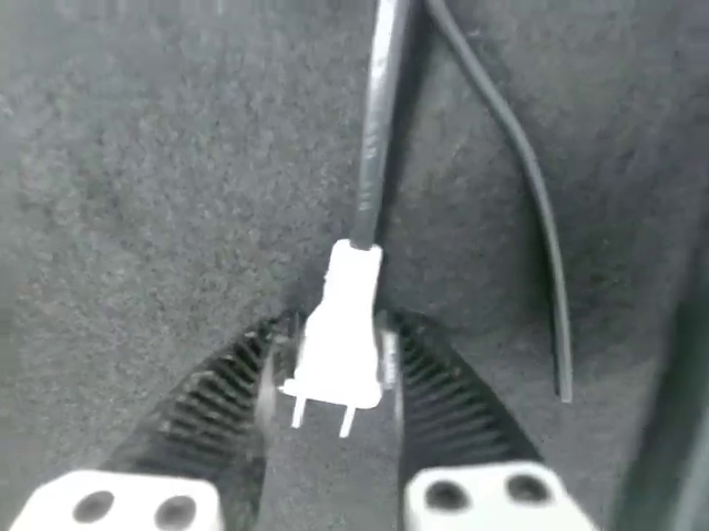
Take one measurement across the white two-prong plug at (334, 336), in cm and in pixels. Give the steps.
True span ≈ 1.8 cm
Edges: (304, 325), (377, 352)
Span in the image = sqrt((377 - 304)^2 + (352 - 325)^2) = 78 px
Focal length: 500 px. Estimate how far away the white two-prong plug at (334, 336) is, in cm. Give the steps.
Depth = focal length * true span / span in the image = 500 * 1.8 / 78 = 11.5 cm
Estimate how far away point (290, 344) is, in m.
0.115
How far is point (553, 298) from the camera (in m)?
0.112
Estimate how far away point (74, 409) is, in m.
0.139
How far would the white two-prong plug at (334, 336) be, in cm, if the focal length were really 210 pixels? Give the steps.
Depth = focal length * true span / span in the image = 210 * 1.8 / 78 = 4.8 cm
